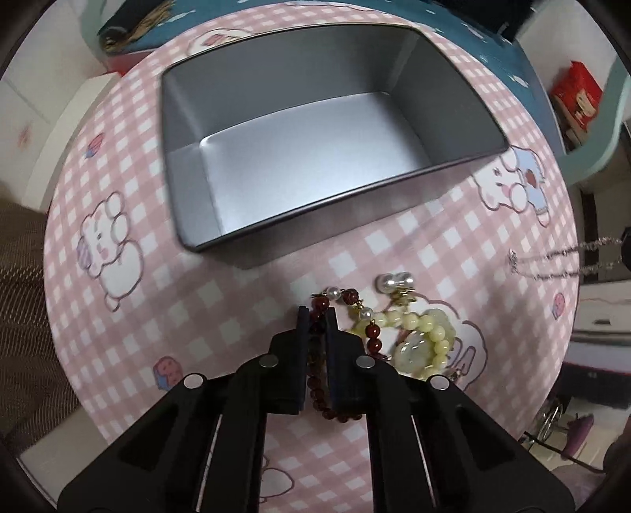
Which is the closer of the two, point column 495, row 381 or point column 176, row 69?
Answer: Point column 176, row 69.
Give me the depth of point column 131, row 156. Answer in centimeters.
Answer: Approximately 12.1 cm.
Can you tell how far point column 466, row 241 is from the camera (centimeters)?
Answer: Approximately 12.7 cm.
